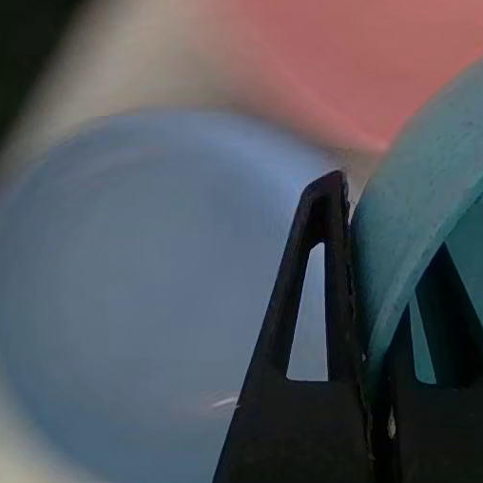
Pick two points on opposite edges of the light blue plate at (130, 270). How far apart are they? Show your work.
True size: about 18.8 cm
Edge pixels: (60, 457), (191, 112)
Size in pixels = sqrt((191 - 60)^2 + (457 - 112)^2) = 369 px
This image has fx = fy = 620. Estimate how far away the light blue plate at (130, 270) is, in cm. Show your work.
Distance = focal length * true size / size in pixels = 620 * 18.8 / 369 = 31.6 cm
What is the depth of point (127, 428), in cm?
32.2
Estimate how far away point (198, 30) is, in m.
0.303
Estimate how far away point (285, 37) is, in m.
0.310
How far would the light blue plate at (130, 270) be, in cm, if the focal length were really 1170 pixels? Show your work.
Distance = focal length * true size / size in pixels = 1170 * 18.8 / 369 = 59.6 cm
